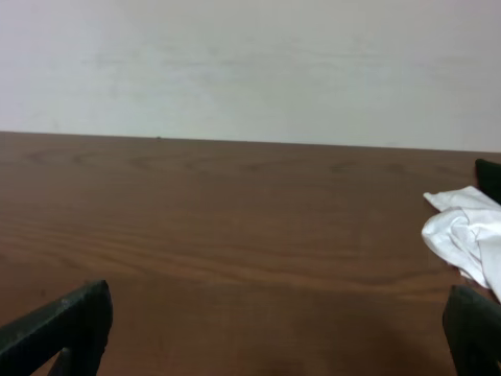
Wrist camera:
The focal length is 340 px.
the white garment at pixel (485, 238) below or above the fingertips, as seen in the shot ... Above.
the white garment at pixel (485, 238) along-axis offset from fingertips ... 228 mm.
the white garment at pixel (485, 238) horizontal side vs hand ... Right.
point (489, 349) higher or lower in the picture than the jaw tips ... Lower.
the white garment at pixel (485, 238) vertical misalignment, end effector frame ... Down by 125 mm.
